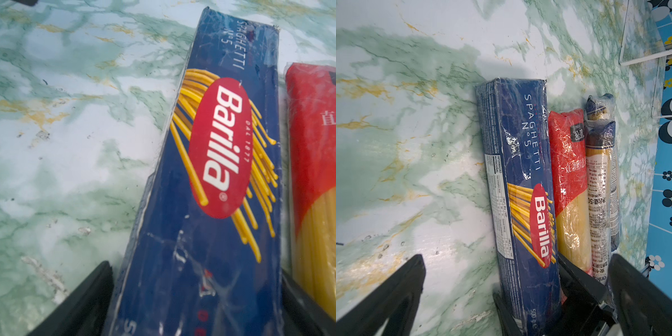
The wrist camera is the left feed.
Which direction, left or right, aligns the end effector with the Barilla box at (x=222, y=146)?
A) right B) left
A
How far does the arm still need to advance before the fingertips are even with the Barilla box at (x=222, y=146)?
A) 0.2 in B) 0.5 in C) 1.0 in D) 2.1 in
C
